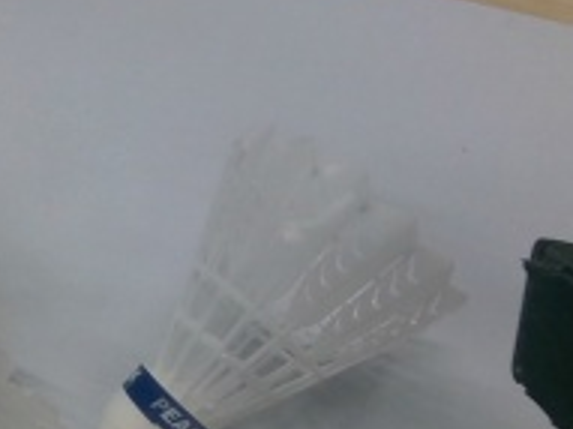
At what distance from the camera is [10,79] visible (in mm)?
241

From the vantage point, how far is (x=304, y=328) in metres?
0.130

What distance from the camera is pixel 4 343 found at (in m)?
0.167

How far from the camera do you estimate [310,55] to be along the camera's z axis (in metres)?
0.242

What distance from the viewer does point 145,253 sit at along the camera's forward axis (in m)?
0.187

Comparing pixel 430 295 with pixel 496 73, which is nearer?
pixel 430 295

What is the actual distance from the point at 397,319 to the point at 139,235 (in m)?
0.087

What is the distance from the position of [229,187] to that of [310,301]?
32 millimetres

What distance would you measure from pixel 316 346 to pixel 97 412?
0.062 metres

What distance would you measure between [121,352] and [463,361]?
8.5 centimetres

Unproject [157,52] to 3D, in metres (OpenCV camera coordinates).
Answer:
(-0.050, -0.062, 0.246)

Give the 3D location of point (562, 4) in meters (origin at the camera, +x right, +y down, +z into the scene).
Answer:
(0.112, -0.087, 0.291)

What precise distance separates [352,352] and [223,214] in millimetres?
40

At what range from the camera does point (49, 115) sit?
8.91 inches

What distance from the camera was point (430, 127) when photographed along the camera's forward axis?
21.8 centimetres

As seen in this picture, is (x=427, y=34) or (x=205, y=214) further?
(x=427, y=34)

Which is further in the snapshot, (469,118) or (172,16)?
(172,16)

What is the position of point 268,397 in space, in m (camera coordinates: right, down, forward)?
(-0.004, 0.039, 0.138)

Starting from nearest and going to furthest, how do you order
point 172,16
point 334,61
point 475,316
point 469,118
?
point 475,316, point 469,118, point 334,61, point 172,16

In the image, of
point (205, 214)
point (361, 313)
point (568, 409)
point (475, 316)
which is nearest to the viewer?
point (568, 409)

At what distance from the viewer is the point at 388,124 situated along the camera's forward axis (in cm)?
21.9

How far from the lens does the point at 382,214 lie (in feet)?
0.414
